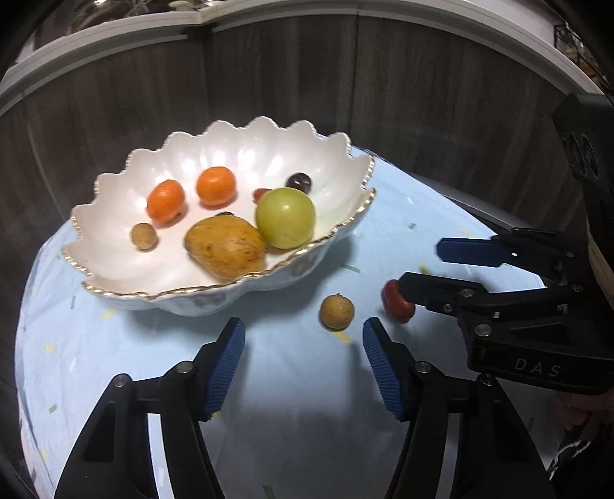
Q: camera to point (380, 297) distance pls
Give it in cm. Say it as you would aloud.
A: Seventeen centimetres
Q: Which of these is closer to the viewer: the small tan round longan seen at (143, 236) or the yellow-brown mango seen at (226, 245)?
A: The yellow-brown mango
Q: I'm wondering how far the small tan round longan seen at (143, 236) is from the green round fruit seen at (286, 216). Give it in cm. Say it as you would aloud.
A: Thirteen centimetres
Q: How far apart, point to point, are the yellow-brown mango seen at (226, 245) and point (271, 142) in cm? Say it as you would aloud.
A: Nineteen centimetres
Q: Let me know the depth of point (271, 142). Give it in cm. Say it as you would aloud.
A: Twenty-seven centimetres
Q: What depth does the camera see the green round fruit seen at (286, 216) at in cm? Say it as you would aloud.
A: Sixteen centimetres
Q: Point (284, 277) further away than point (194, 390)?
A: Yes
